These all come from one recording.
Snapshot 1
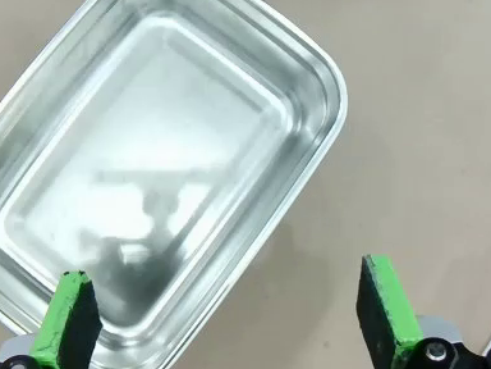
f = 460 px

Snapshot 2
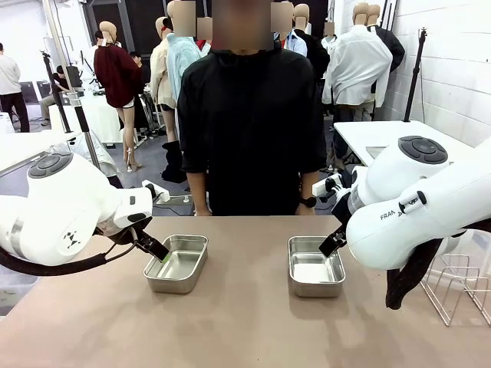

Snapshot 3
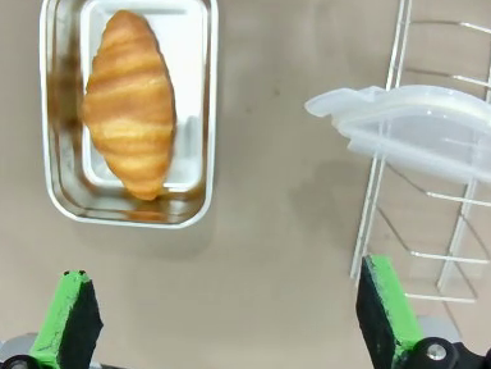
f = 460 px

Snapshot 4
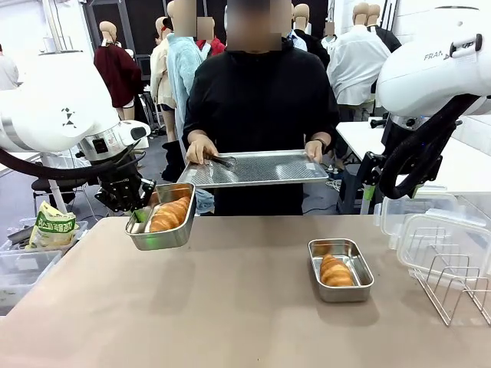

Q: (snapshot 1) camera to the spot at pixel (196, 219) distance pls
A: 25.0 cm
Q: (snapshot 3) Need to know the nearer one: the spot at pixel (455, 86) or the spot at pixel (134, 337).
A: the spot at pixel (455, 86)
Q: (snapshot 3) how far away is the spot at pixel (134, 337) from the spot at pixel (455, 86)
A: 37.6 cm
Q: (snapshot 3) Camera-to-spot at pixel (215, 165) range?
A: 38.3 cm
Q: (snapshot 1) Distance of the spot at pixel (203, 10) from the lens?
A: 24.0 cm
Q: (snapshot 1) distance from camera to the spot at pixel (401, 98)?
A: 27.8 cm
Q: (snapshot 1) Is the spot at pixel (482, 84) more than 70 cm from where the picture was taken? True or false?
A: false
